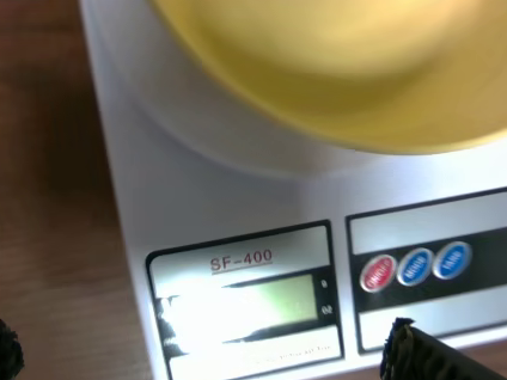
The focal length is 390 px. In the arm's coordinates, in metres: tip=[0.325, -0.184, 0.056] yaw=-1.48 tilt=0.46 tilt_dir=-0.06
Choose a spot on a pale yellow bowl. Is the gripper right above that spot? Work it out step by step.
Pale yellow bowl: at (397, 74)
Spot straight below the gripper: (192, 304)
Offset right in the picture ~ 0.060 m
Offset up in the picture ~ 0.076 m
Picture right, in the arm's axes = (cos(yaw), sin(yaw)) = (cos(-1.48), sin(-1.48)) = (0.091, -0.996)
Picture up, in the arm's axes = (-sin(yaw), cos(yaw)) = (0.996, 0.091)
Move = offset right * picture right + offset up * picture up = 0.060 * (0.091, -0.996) + 0.076 * (0.996, 0.091) = (0.081, -0.053) m
New position = tip + move = (0.325, -0.184) + (0.081, -0.053) = (0.406, -0.237) m
Distance to move = sqrt(0.081**2 + (-0.053)**2) = 0.097 m
Lined up (within 0.02 m)? 0.097 >= 0.02, so no
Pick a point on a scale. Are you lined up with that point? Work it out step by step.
Scale: at (301, 239)
Spot straight below the gripper: (192, 304)
Offset right in the picture ~ 0.039 m
Offset up in the picture ~ 0.025 m
Picture right, in the arm's axes = (cos(yaw), sin(yaw)) = (cos(-1.48), sin(-1.48)) = (0.091, -0.996)
Picture up, in the arm's axes = (-sin(yaw), cos(yaw)) = (0.996, 0.091)
Move = offset right * picture right + offset up * picture up = 0.039 * (0.091, -0.996) + 0.025 * (0.996, 0.091) = (0.028, -0.037) m
New position = tip + move = (0.325, -0.184) + (0.028, -0.037) = (0.353, -0.221) m
Distance to move = sqrt(0.028**2 + (-0.037)**2) = 0.046 m
Lined up (within 0.02 m)? 0.046 >= 0.02, so no
